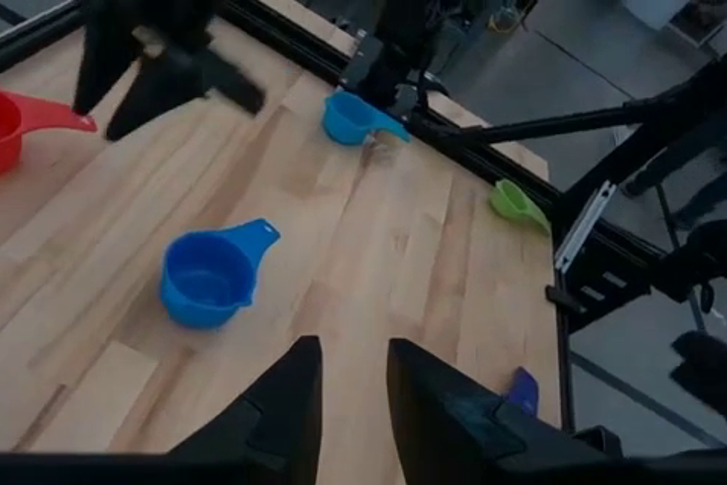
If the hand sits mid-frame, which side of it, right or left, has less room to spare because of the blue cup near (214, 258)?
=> Left
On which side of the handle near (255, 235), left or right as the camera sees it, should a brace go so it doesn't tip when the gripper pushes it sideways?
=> Left
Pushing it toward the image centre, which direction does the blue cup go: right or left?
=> Right
